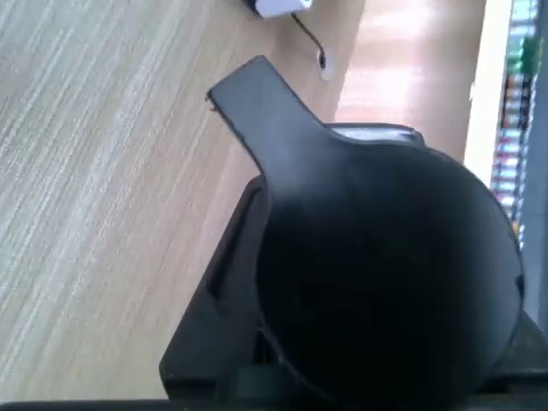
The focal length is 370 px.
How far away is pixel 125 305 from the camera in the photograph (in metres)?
0.336

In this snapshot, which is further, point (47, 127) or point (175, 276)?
point (175, 276)

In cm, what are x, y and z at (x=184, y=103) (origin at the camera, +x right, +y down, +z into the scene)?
(-8.5, -9.8, 36.3)

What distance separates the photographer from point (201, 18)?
0.367 metres

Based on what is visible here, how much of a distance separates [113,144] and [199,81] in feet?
0.378

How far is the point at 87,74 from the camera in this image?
11.04 inches

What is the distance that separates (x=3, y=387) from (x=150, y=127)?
0.711 ft

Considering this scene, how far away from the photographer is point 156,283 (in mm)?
365

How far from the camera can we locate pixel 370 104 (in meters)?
0.650

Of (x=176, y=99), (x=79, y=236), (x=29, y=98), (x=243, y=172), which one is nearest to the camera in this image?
(x=29, y=98)

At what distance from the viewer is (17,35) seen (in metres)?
0.241

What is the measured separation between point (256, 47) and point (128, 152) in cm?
21.9

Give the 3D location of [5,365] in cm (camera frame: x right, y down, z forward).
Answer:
(-17.9, 10.7, 26.1)

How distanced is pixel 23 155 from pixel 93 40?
98mm

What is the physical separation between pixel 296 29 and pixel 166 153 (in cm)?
29.5

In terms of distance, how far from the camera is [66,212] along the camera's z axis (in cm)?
28.1

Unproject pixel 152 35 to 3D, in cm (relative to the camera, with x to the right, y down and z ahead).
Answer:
(-10.3, -14.4, 32.3)

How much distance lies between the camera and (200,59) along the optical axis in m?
0.374

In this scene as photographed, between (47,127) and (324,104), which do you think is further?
(324,104)

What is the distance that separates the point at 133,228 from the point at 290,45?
33.6cm

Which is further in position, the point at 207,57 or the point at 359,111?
the point at 359,111

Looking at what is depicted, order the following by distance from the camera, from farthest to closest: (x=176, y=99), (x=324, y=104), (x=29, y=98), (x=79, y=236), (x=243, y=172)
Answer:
(x=324, y=104) → (x=243, y=172) → (x=176, y=99) → (x=79, y=236) → (x=29, y=98)

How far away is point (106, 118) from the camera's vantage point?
298mm
